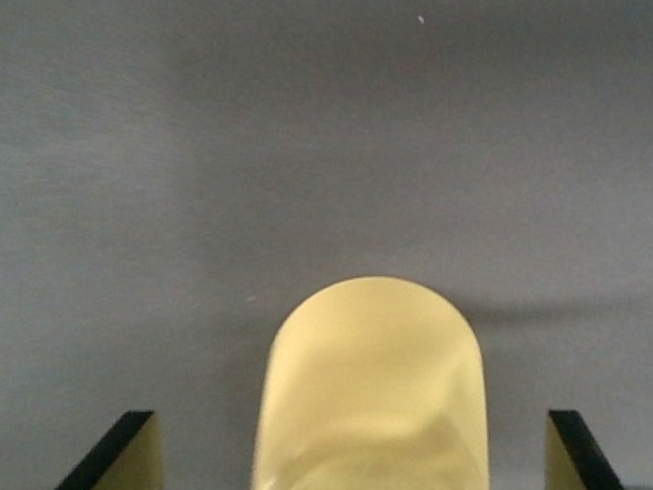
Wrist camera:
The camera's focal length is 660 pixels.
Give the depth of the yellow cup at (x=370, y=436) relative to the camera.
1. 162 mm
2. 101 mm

1

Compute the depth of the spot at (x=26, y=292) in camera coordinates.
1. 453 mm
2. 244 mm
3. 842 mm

2

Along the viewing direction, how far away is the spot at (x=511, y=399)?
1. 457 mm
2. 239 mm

2

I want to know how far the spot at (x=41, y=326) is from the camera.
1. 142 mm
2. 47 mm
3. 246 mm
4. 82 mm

3

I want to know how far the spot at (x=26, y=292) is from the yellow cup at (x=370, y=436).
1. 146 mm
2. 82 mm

1

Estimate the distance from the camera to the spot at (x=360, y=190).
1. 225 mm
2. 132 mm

1

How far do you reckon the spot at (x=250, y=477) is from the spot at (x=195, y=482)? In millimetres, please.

21 mm

